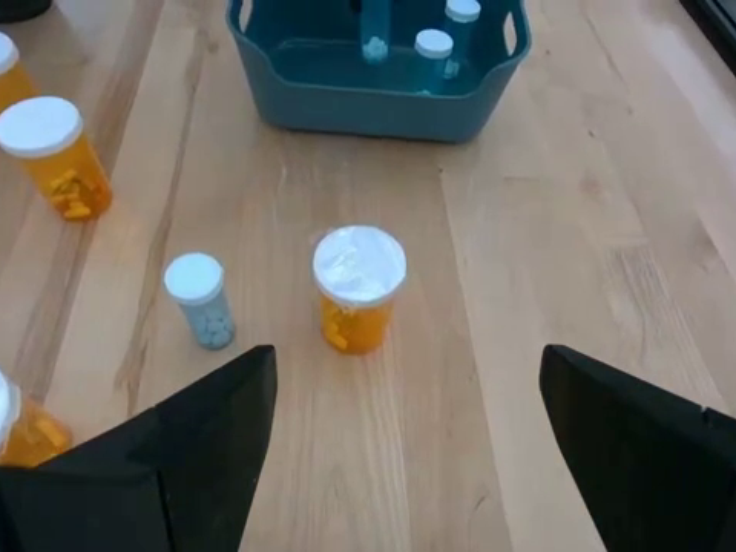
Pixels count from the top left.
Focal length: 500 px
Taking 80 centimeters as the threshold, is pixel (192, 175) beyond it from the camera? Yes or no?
No
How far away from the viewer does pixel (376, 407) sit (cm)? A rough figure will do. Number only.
27
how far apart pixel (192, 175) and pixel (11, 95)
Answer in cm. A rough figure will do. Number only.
12
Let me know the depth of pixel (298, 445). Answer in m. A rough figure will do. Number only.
0.25
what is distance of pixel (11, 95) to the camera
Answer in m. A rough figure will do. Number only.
0.32
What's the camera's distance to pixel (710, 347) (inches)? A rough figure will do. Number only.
12
